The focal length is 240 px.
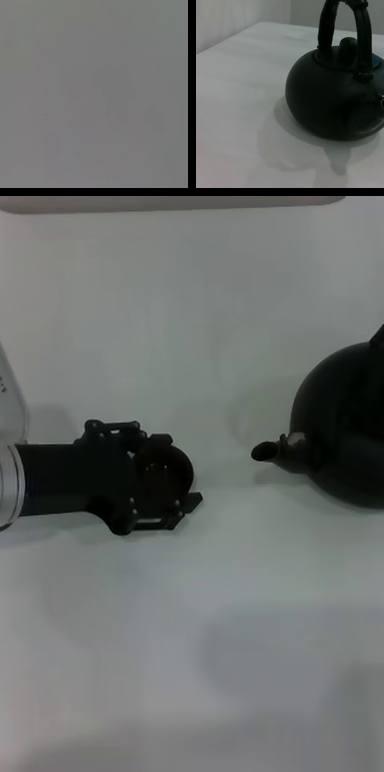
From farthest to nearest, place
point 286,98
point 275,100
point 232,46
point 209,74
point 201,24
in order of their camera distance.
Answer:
point 232,46 > point 201,24 > point 209,74 > point 275,100 > point 286,98

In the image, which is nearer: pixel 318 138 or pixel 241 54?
pixel 318 138

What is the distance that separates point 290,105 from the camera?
284mm

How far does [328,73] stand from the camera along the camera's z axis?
251 millimetres

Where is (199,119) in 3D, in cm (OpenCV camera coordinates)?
(-12.0, 3.4, 31.1)

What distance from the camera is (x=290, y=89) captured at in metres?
0.279

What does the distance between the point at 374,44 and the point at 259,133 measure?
1.394 ft

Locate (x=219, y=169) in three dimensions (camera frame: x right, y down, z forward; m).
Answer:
(-0.072, 0.077, 0.241)

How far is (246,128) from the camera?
298mm

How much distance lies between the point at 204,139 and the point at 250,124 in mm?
60

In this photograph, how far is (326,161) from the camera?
257 mm

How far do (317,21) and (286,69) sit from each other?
598 millimetres

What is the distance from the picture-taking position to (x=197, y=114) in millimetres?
320

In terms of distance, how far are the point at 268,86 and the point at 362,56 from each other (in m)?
0.193

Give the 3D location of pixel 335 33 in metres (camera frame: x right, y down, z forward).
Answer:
(0.127, -0.168, 0.679)

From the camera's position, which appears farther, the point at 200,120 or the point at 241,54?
the point at 241,54

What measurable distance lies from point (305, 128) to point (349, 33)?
1.507ft

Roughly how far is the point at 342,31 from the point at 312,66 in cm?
47.6

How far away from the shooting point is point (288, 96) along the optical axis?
0.286 m

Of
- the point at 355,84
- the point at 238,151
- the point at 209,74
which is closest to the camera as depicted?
the point at 355,84

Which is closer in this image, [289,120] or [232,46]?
[289,120]

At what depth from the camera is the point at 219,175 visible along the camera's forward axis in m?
0.234

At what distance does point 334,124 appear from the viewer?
0.250 meters
